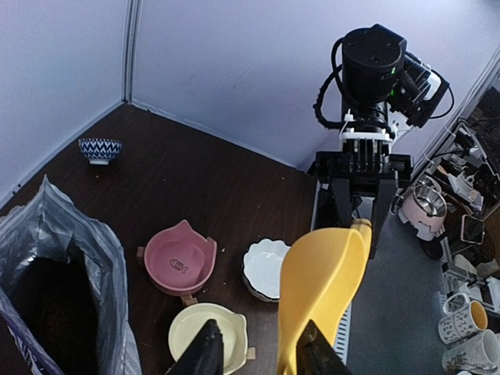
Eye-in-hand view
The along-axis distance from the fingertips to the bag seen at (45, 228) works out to 11 centimeters.
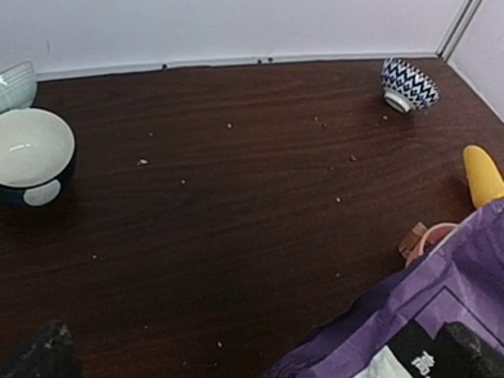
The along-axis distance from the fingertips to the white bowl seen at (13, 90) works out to 35 centimeters.
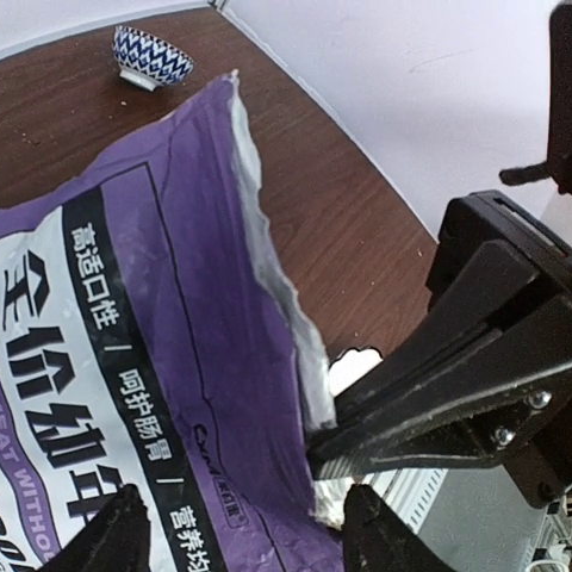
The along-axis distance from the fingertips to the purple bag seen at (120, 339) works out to 5 centimeters.
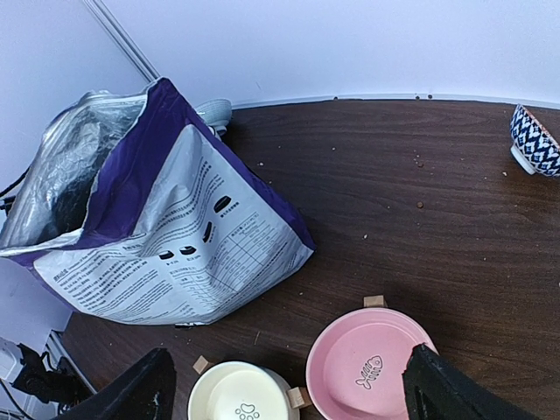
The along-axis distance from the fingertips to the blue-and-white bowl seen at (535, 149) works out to 21 centimeters.
